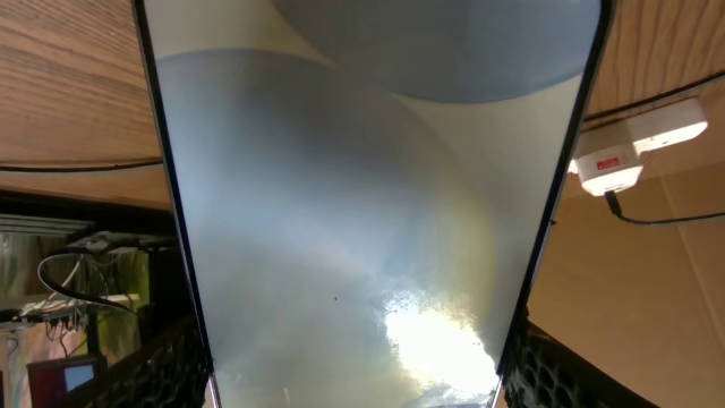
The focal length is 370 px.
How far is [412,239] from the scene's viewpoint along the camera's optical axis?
0.07 meters

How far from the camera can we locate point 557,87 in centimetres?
6.2

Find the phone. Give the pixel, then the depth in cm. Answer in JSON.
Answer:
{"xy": [363, 228], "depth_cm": 7.3}

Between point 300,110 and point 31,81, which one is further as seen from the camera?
point 31,81

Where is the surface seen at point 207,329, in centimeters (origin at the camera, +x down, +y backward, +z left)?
(2.8, -8.3, 3.5)

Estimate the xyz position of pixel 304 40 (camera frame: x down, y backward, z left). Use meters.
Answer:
(-0.026, -0.059, 0.010)

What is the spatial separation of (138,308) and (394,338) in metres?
0.36

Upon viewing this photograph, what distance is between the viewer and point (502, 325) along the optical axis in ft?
0.27

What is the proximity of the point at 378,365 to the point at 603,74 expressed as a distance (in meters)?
0.26

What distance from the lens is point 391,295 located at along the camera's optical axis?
7.9 cm

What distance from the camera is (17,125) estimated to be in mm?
200

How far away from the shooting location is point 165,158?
67mm

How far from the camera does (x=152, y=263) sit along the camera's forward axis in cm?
37.5

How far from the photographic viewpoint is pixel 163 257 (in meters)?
0.38

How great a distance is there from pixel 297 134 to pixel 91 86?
174 millimetres

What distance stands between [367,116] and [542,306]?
2.491 ft

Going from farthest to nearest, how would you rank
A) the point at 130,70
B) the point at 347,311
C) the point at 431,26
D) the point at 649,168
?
the point at 649,168 > the point at 130,70 > the point at 347,311 > the point at 431,26

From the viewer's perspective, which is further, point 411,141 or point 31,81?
point 31,81
